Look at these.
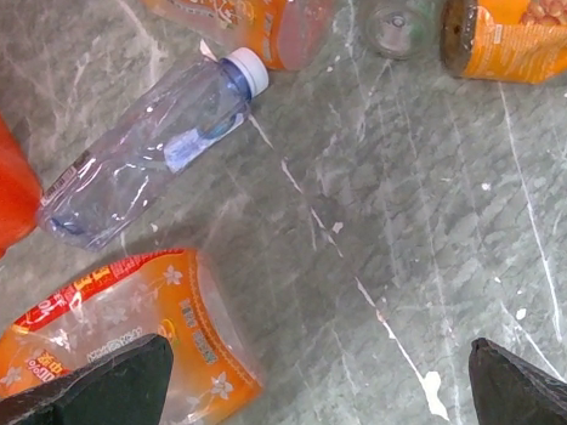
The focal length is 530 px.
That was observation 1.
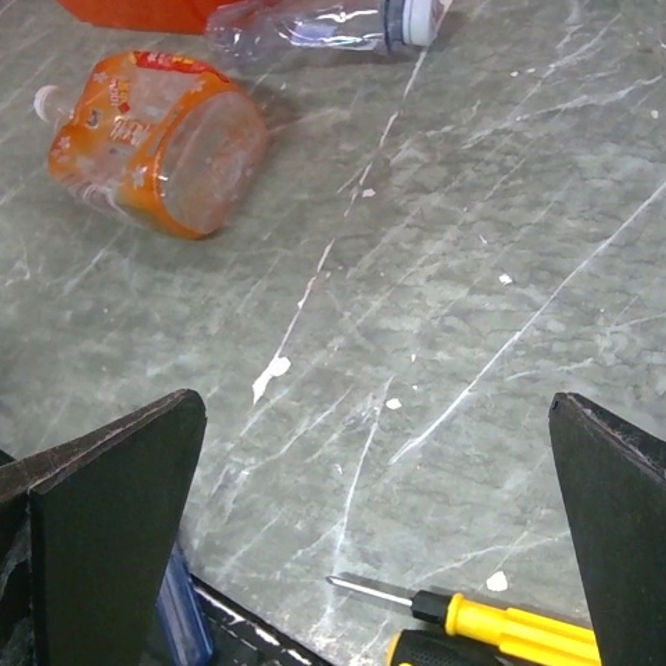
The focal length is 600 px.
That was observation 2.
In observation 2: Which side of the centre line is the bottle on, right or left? Left.
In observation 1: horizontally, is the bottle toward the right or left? Left.
